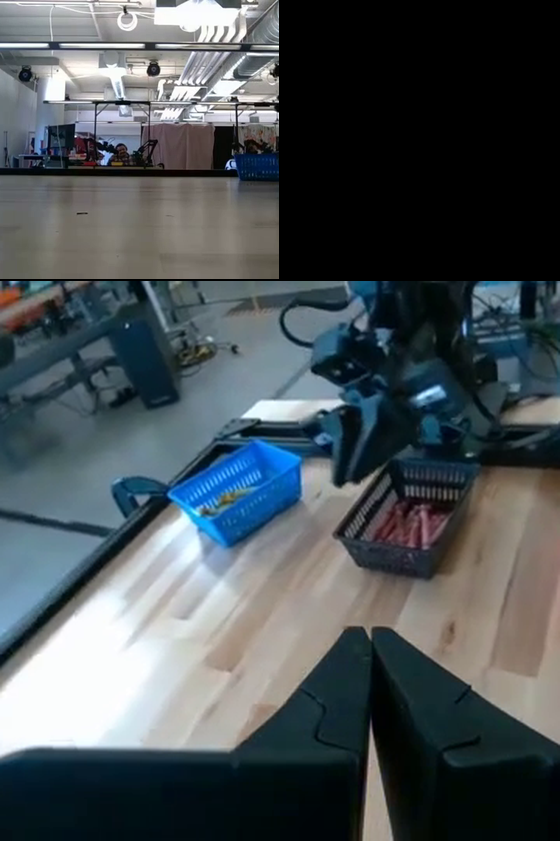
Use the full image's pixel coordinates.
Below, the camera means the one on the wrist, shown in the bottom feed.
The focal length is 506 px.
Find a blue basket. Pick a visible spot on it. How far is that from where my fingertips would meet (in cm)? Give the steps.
Where the fingertips would meet: pixel (373, 653), depth ≈ 11.0 cm
Blue basket: pixel (254, 502), depth ≈ 62.5 cm
Ahead = object depth − fingertip depth = 62.5 − 11.0 = 51.5 cm
Right of the fingertips ≈ -10.0 cm
Down from the fingertips ≈ -9.6 cm
Distance = √(ahead² + right² + down²) = √(51.5² + (-10.0)² + (-9.6)²) = 53.3 cm
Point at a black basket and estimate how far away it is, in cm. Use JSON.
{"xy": [394, 557], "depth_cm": 50.5}
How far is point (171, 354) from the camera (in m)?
3.53
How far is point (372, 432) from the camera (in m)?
0.45
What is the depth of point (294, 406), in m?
0.91
